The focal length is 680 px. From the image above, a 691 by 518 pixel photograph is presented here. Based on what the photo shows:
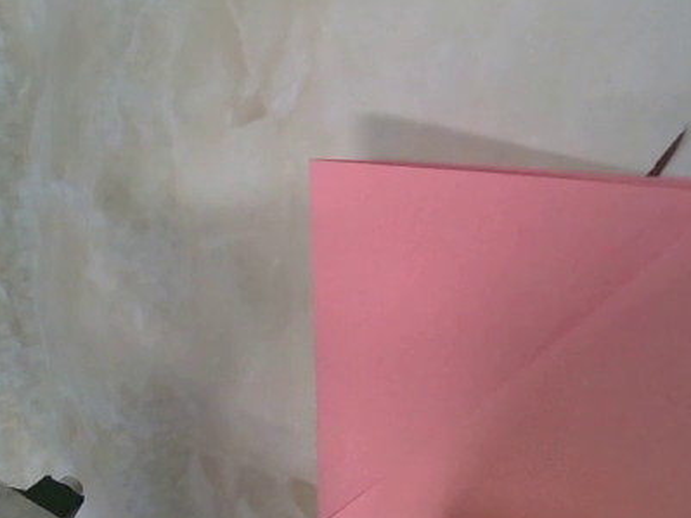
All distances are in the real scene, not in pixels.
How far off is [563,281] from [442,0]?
4.0 cm

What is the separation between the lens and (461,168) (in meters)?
0.085

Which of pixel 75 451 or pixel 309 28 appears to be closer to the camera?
pixel 309 28

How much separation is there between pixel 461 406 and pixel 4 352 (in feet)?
0.809

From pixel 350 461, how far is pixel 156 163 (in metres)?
0.085

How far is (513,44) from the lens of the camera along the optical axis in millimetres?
80

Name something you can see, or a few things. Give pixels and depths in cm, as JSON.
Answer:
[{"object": "paper", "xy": [567, 350], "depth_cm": 7.2}]

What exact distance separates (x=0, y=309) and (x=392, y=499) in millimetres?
228

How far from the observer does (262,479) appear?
5.13 inches

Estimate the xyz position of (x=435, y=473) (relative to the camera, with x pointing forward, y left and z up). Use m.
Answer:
(0.089, -0.012, -0.029)

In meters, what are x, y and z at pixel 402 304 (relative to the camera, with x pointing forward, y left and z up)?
(0.092, -0.008, -0.006)

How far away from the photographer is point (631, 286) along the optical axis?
0.066m

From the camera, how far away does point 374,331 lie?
0.318 ft

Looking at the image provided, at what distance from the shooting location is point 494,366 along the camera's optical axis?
8.1cm

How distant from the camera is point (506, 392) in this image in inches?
3.12

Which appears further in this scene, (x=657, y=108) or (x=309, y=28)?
(x=309, y=28)

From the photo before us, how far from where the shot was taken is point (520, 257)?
77mm

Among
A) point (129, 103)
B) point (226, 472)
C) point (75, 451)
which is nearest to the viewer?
point (226, 472)
